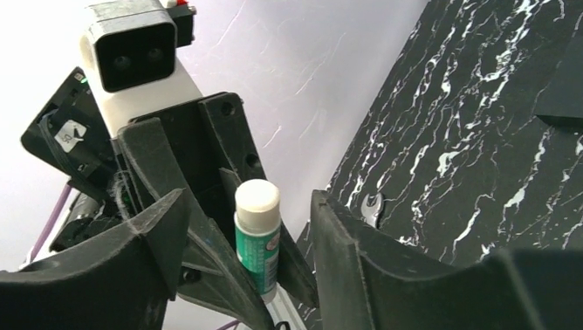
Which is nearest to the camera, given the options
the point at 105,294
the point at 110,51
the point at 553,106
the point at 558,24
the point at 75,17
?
the point at 105,294

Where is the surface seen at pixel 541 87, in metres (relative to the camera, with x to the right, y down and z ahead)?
(0.309, -0.096, 0.481)

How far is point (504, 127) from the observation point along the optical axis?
50.5 cm

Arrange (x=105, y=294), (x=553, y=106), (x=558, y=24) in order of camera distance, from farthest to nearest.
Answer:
(x=558, y=24) > (x=553, y=106) > (x=105, y=294)

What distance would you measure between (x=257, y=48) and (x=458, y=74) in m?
0.361

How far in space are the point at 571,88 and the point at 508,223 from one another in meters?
0.163

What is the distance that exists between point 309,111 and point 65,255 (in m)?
0.743

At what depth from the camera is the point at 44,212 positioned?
2.257ft

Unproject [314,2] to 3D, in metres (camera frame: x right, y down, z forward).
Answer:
(0.045, -0.323, 0.743)

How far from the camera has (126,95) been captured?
0.671 feet

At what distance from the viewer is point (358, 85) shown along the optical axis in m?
0.823

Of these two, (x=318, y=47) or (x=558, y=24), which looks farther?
(x=318, y=47)

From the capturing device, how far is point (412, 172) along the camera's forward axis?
24.11 inches

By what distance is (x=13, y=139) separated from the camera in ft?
2.094

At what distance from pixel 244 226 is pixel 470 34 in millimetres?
613

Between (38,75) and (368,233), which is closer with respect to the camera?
(368,233)

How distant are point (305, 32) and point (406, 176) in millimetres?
350

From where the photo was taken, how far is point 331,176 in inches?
32.57

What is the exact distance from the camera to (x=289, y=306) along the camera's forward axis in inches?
29.46

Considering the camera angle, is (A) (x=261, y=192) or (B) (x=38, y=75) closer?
(A) (x=261, y=192)

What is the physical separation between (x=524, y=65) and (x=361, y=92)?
1.144ft

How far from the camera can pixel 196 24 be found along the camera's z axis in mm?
680

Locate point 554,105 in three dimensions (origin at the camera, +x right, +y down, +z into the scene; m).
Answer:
(0.291, -0.067, 0.433)
